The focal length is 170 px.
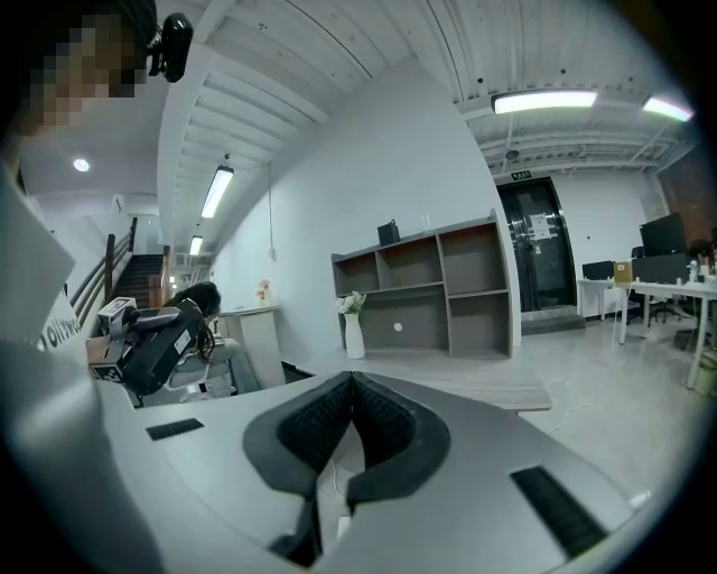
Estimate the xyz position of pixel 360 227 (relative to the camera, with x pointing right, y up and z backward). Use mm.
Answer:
(23, 405, -1067)

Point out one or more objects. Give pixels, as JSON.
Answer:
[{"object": "telephone", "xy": [158, 342]}]

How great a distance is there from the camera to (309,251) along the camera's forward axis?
4.517ft

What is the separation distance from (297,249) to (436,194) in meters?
1.193

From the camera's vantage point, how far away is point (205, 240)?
340.1 cm

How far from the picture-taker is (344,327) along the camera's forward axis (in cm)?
103.0

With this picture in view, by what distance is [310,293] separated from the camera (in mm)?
1396

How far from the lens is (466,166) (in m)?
0.669

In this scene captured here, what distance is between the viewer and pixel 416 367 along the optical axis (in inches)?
25.72

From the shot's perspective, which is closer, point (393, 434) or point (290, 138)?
point (393, 434)

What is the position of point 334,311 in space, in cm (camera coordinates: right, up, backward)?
(-16.7, -16.6, -125.3)

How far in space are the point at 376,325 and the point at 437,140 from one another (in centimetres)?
116.5

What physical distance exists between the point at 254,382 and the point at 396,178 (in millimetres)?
1786

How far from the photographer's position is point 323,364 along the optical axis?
0.812 meters

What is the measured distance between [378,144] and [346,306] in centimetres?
109.2

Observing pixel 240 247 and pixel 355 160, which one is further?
pixel 240 247

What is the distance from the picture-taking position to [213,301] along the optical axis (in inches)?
39.15

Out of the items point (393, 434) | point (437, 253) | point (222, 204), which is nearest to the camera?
point (393, 434)
